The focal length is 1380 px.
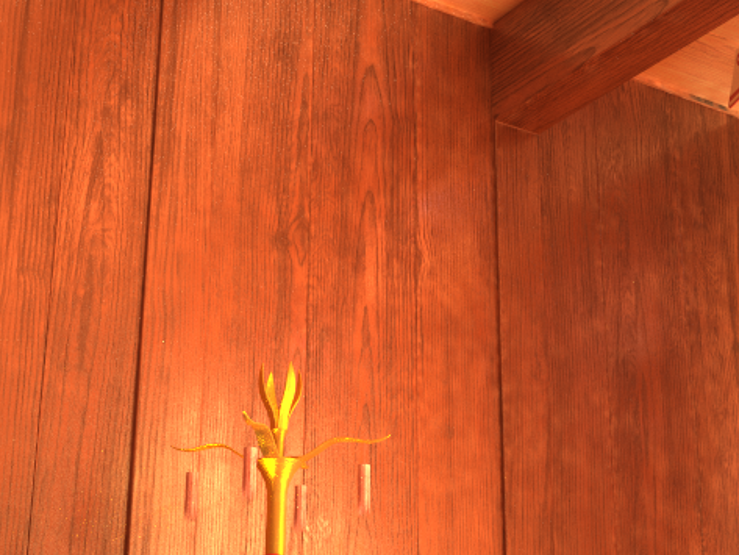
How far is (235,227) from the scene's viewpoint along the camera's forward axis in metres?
2.65

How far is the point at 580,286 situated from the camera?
3.10 meters

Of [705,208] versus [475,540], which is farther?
[705,208]

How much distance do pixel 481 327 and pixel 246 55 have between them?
74cm

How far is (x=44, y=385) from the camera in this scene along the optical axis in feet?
7.69

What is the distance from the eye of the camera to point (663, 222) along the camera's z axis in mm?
3311

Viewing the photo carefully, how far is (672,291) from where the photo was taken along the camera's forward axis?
128 inches

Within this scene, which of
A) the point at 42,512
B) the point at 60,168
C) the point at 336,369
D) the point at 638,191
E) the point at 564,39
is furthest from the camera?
the point at 638,191

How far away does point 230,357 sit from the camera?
8.39 feet

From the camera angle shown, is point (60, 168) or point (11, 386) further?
point (60, 168)

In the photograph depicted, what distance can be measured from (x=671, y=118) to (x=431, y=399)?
1.11 meters

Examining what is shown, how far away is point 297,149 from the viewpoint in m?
2.79

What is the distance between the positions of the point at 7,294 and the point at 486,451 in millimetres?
1025

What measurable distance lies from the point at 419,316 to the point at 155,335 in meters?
0.60

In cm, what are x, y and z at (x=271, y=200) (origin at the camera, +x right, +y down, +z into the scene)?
(-19, -15, 271)

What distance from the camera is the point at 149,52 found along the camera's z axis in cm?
266

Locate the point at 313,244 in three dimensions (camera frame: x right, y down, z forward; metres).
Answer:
(-0.11, -0.06, 2.73)

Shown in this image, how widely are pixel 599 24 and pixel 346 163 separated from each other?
591 millimetres

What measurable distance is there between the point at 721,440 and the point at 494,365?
0.66 meters

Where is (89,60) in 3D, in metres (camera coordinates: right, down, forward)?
(-0.52, -0.40, 2.59)

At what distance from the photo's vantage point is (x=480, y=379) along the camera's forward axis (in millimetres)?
2862

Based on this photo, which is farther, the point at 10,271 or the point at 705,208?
the point at 705,208

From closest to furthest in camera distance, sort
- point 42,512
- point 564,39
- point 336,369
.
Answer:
point 42,512
point 336,369
point 564,39
